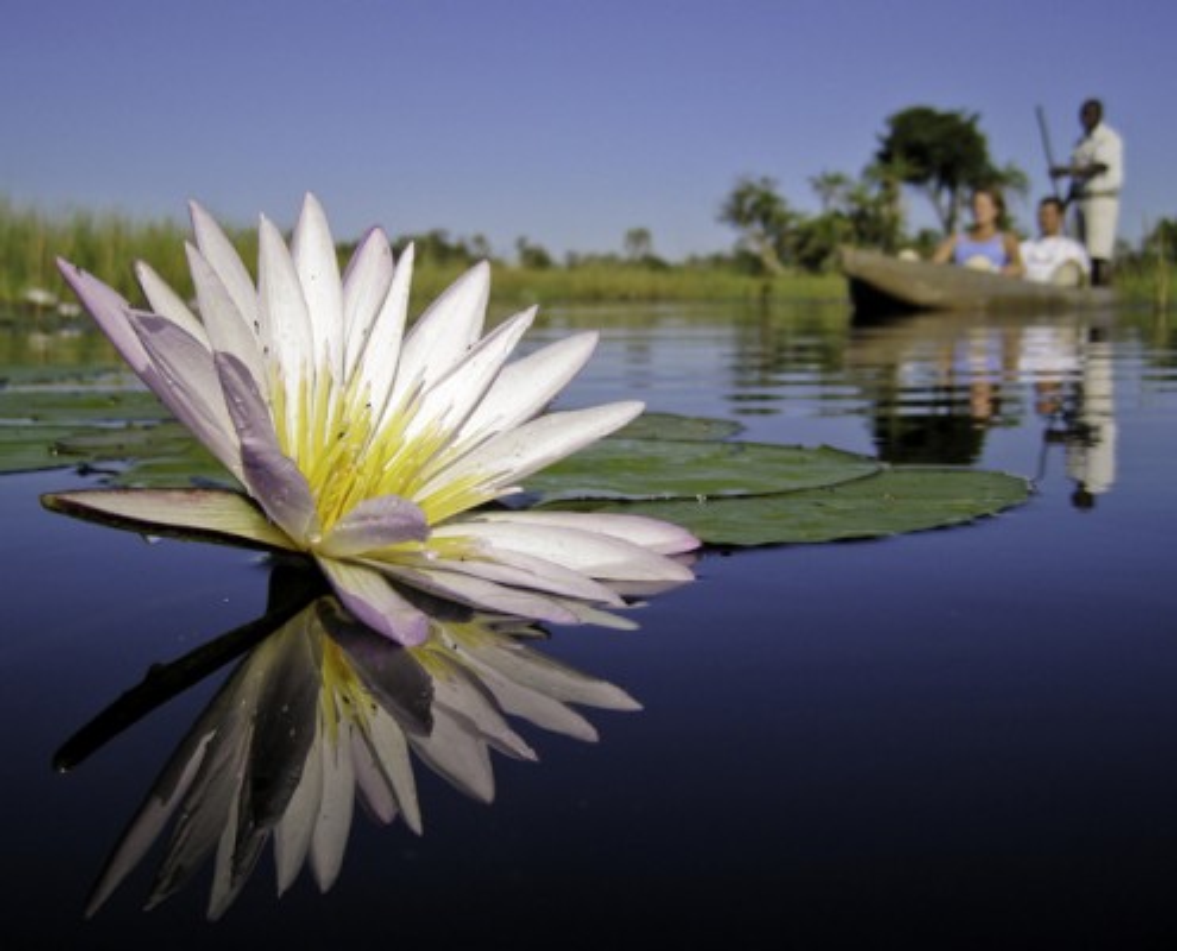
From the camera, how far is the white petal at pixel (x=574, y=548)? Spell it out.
Sixteen inches.
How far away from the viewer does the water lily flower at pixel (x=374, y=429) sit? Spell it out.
Sixteen inches.
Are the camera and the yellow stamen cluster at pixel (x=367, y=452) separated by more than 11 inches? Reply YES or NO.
YES.
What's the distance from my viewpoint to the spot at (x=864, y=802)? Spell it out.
Eleven inches.
